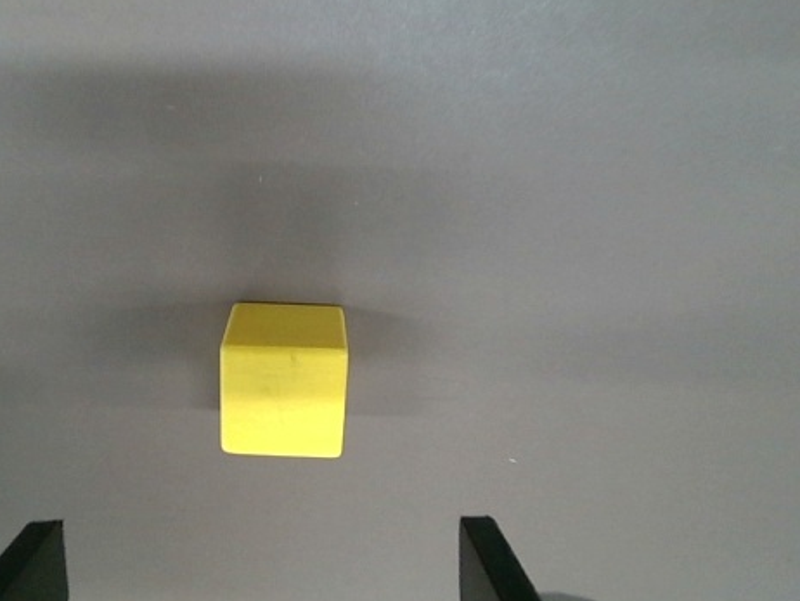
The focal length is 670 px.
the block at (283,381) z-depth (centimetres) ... 26.0
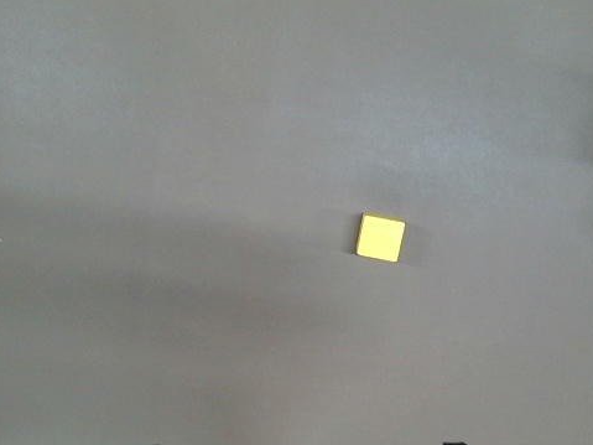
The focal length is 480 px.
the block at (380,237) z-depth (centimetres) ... 57.9
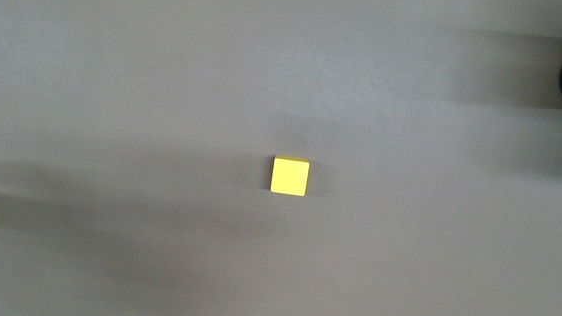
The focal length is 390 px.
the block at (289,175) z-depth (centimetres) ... 54.9
